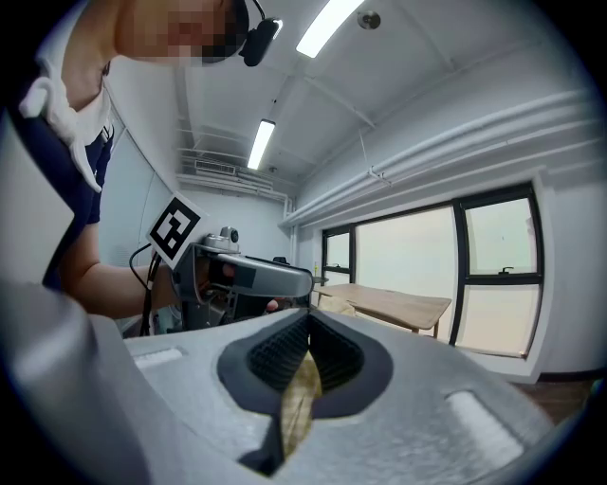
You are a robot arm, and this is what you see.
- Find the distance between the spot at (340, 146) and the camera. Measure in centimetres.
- The camera is 267 centimetres from the spot at (340, 146).
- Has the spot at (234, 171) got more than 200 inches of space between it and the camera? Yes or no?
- no
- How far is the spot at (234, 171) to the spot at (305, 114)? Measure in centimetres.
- I'd say 212 centimetres.
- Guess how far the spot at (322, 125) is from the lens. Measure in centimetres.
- Maybe 228 centimetres.
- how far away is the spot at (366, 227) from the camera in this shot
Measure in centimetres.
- Estimated at 261 centimetres.
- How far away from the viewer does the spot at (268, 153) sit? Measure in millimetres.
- It's roughly 3067 millimetres from the lens.
